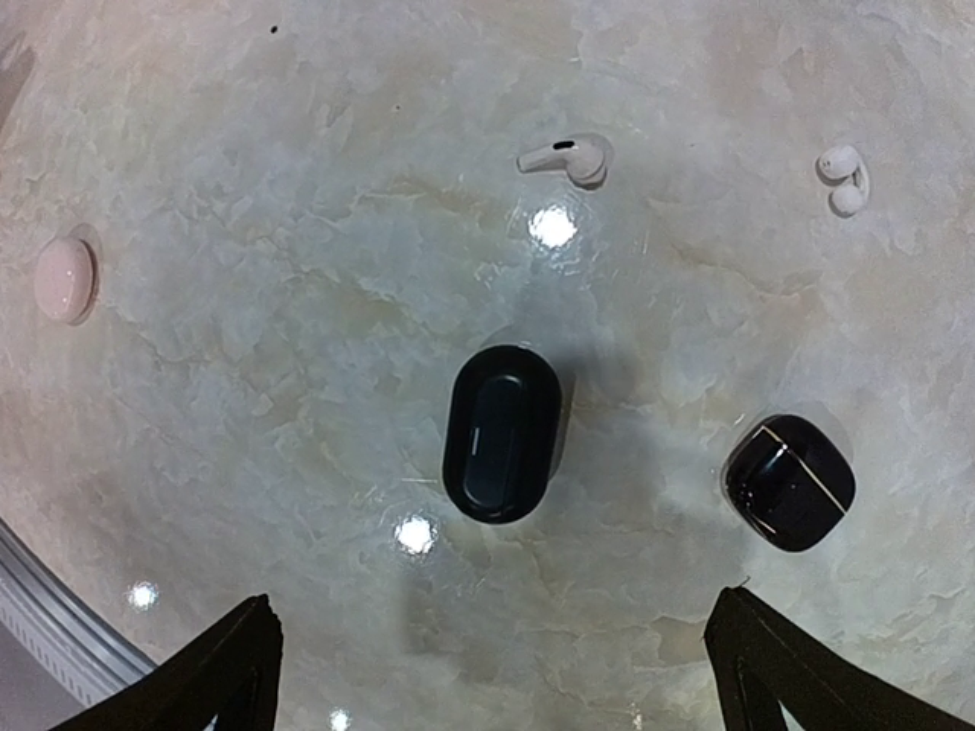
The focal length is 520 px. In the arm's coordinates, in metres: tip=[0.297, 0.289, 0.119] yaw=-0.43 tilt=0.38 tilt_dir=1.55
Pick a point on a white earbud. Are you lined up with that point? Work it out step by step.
White earbud: pixel (841, 163)
Spot straight below the gripper: (534, 490)
Error right in the image ~ 0.124 m
Error up in the image ~ 0.121 m
Image right, in the arm's axes = (cos(yaw), sin(yaw)) = (cos(-0.43), sin(-0.43)) = (0.909, -0.417)
Image up, in the arm's axes = (-sin(yaw), cos(yaw)) = (0.417, 0.909)
Move = error right * image right + error up * image up = 0.124 * (0.909, -0.417) + 0.121 * (0.417, 0.909) = (0.163, 0.058) m
Target = tip + move = (0.297, 0.289) + (0.163, 0.058) = (0.460, 0.347) m
Length of the move = sqrt(0.163**2 + 0.058**2) = 0.173 m
Lined up (within 0.02 m)? 0.173 >= 0.02, so no
